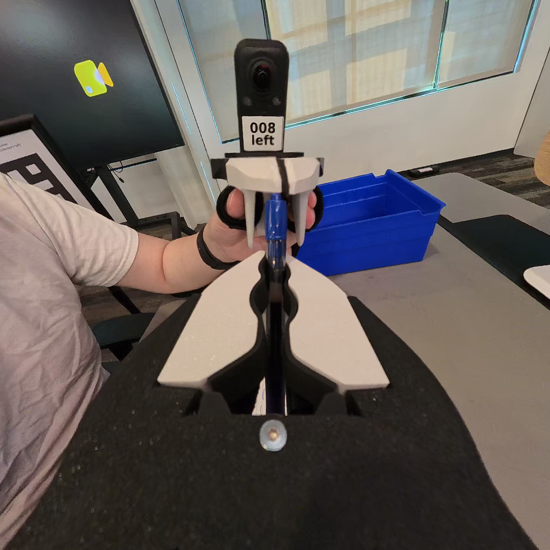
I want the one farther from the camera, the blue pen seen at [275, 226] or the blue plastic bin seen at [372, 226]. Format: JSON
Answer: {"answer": "blue plastic bin"}
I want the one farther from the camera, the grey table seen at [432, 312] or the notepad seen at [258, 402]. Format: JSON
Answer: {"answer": "grey table"}
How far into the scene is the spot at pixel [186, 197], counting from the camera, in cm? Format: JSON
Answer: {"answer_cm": 268.6}
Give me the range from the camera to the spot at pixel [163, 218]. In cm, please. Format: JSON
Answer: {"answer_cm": 176.6}
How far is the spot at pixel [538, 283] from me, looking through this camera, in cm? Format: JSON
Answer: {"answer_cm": 30.5}
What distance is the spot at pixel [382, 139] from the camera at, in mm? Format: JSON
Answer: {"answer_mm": 2496}
